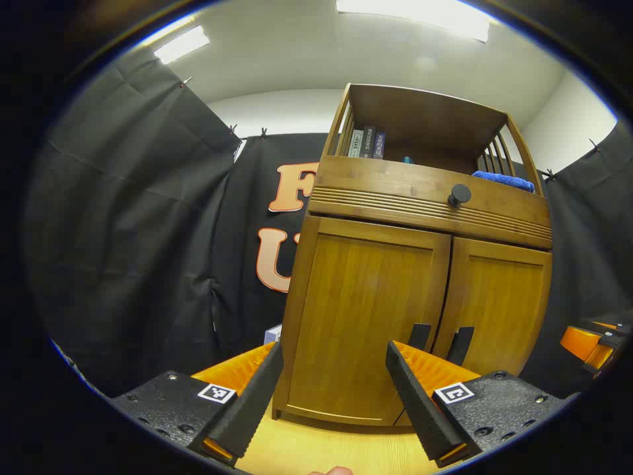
[request] Checking: how far is the point at (463,210) from my camera right now? Report lengths in cm. Format: JSON
[reply] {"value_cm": 33.2}
[request] Checking: how far is the point at (426,194) from my camera right now? Report lengths in cm. Format: JSON
[reply] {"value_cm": 36.7}
[request] Checking: how far is the point at (364,334) from my camera right now? Report lengths in cm. Format: JSON
[reply] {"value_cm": 34.7}
